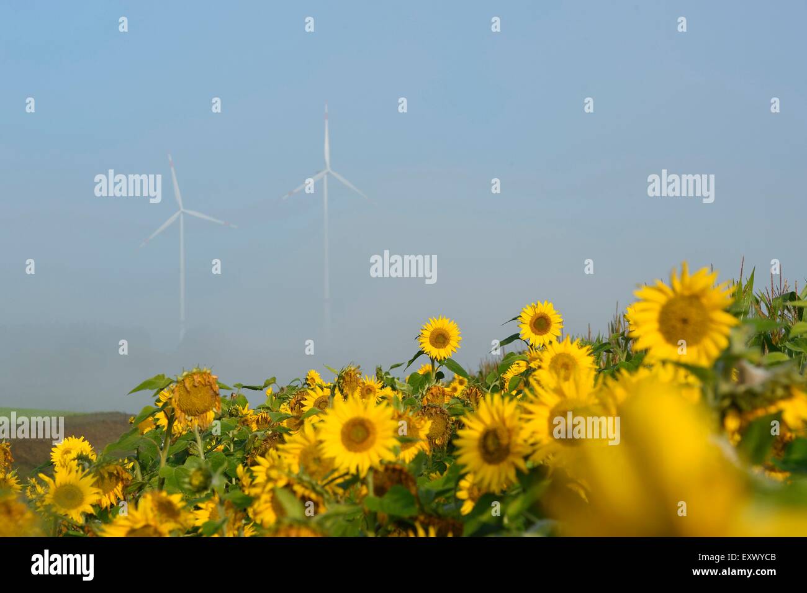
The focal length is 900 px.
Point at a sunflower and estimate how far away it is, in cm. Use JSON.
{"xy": [683, 318], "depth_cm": 133.6}
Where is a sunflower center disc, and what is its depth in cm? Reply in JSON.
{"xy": [683, 320], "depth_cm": 133.6}
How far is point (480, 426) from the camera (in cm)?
150.4
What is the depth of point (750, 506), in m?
1.077
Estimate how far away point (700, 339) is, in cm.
132.5
